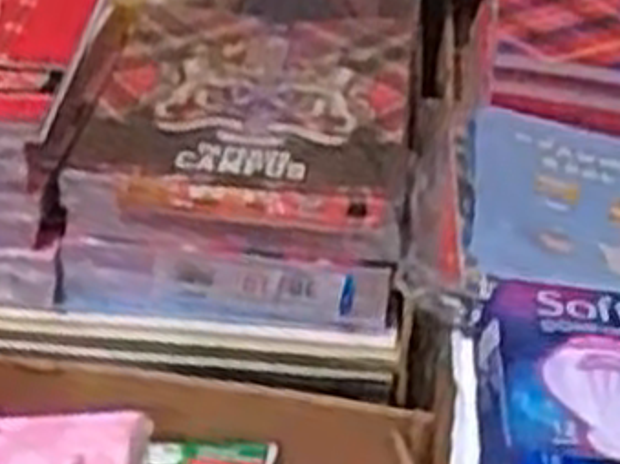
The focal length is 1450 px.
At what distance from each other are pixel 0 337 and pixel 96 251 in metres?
0.067

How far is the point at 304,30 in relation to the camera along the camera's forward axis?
972mm

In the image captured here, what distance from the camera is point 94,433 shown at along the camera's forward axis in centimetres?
70.6

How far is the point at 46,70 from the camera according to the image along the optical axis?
81.2cm

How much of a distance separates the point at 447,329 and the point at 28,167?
9.14 inches

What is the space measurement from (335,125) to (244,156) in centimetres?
7.5

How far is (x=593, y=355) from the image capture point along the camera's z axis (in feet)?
2.165

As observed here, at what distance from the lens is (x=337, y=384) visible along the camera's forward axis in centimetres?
78.0

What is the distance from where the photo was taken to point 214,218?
77.4 cm

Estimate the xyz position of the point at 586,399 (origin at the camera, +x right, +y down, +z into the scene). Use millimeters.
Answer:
(124, 75, 648)

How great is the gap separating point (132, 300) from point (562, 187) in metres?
0.275

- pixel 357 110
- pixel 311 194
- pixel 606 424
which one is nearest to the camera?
pixel 606 424

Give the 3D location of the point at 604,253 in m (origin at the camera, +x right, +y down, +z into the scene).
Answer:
(0.164, 0.012, 0.800)

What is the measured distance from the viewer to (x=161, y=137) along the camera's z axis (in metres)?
0.828

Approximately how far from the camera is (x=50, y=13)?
878 mm

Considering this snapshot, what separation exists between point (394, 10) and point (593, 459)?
49.6 cm

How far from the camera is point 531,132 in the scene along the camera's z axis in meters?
0.922

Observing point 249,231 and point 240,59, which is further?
point 240,59

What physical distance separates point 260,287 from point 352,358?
2.46 inches

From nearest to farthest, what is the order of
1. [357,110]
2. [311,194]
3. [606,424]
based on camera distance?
1. [606,424]
2. [311,194]
3. [357,110]

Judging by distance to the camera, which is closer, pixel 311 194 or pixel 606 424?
pixel 606 424

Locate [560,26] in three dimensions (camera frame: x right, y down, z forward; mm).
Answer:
(172, -141, 985)

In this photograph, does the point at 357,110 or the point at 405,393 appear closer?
the point at 405,393
